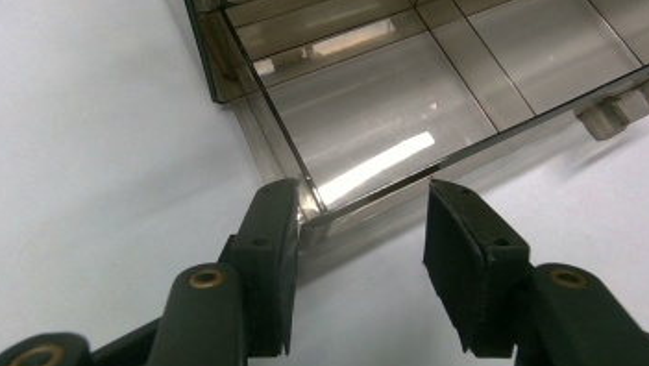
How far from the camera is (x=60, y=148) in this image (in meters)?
0.123

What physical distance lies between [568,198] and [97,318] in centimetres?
15.2

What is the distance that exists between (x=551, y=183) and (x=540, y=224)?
0.053 feet

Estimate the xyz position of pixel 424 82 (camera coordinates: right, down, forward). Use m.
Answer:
(0.035, -0.036, 0.142)

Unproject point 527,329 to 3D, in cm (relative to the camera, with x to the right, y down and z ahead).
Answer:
(3.4, 2.4, 6.6)

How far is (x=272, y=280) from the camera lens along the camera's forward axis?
6.7 cm

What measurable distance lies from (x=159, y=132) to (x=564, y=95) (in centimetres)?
14.5

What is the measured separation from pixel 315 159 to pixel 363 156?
16 mm

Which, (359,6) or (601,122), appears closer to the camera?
(601,122)

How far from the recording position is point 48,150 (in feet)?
0.400

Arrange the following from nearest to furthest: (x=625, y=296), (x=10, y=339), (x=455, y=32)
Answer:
1. (x=10, y=339)
2. (x=625, y=296)
3. (x=455, y=32)

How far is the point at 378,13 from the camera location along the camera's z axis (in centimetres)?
14.6

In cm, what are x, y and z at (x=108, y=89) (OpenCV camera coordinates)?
(-7.1, -3.1, 13.1)

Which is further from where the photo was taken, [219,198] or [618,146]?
[618,146]

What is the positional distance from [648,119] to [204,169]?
0.164 meters

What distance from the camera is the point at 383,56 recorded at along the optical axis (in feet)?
0.467

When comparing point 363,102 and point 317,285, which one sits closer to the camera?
point 317,285

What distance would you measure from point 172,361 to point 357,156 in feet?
0.308

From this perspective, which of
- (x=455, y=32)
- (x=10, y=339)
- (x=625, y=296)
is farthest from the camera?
(x=455, y=32)

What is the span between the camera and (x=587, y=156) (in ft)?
0.472

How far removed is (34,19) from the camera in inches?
5.36

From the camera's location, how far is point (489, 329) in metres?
0.071

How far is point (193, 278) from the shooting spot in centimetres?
6.6
